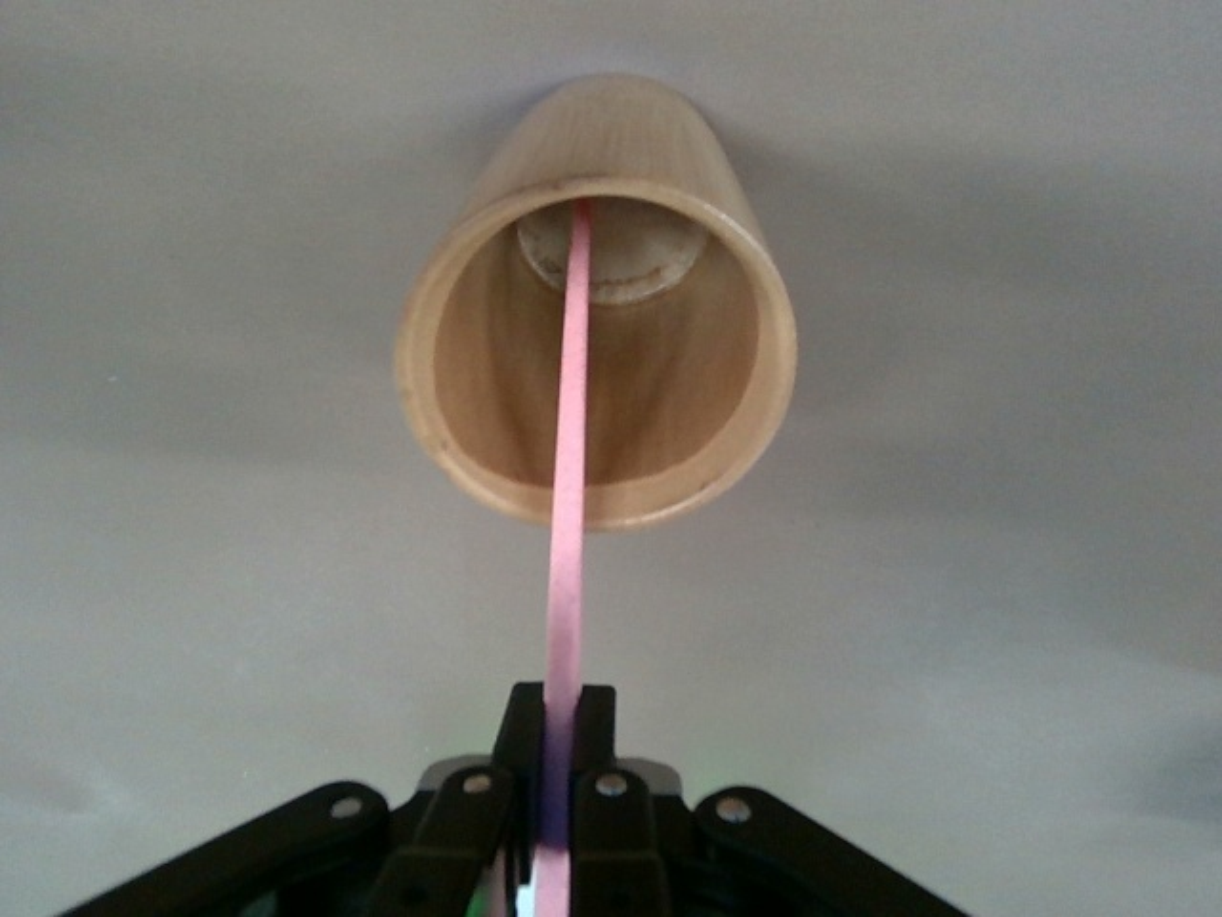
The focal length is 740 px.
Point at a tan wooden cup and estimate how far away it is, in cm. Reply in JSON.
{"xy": [694, 344], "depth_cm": 20.3}
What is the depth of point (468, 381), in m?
0.178
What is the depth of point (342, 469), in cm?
32.0
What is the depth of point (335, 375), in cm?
29.3
